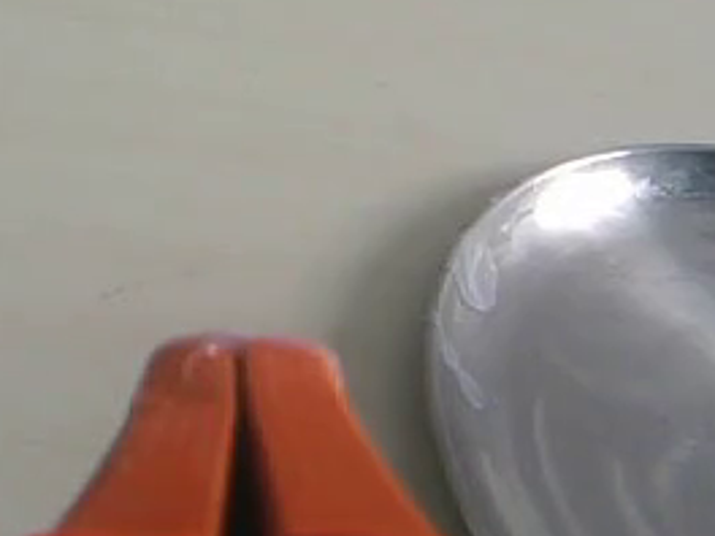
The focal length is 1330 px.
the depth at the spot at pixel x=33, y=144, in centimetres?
Estimated at 39.1cm.
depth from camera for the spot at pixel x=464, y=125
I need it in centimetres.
The depth is 44.9cm.
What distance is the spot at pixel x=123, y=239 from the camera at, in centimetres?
Roughly 36.9cm.
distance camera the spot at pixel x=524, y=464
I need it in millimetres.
That's 328mm.
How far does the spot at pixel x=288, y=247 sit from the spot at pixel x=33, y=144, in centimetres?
Roughly 8.3cm in a straight line.
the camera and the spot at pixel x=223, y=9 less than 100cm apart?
Yep.
